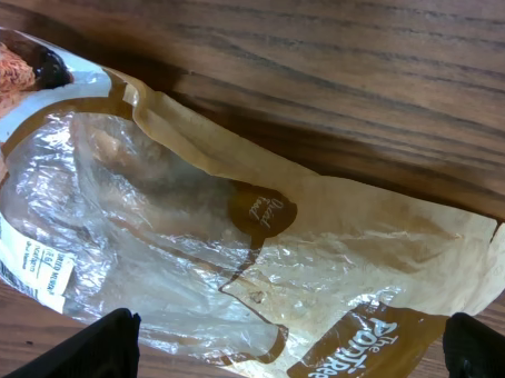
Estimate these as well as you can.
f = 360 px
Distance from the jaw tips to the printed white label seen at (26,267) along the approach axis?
0.041 metres.

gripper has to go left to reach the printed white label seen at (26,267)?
Yes.

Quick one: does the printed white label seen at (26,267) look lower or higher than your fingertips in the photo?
Higher.

